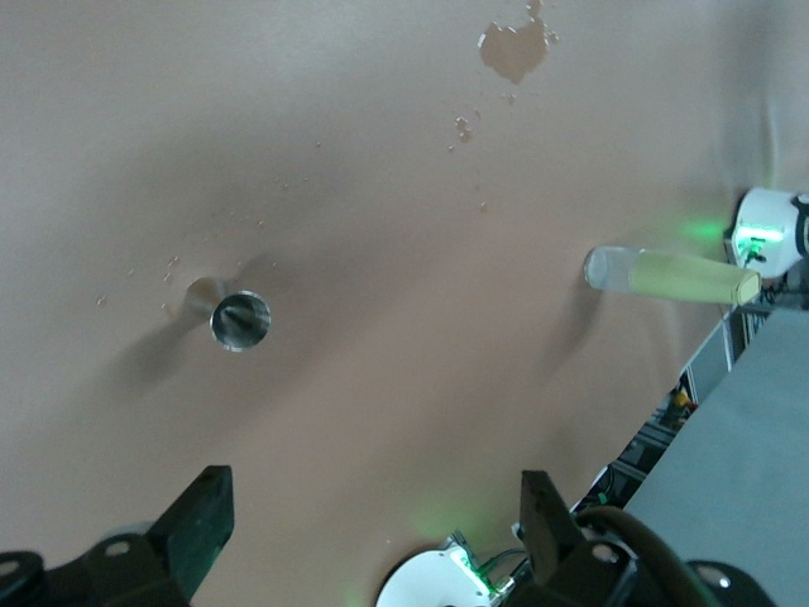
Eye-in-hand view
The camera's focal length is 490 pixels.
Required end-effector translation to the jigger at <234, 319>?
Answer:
12.6 cm to the left / 3.5 cm up / 22.3 cm forward
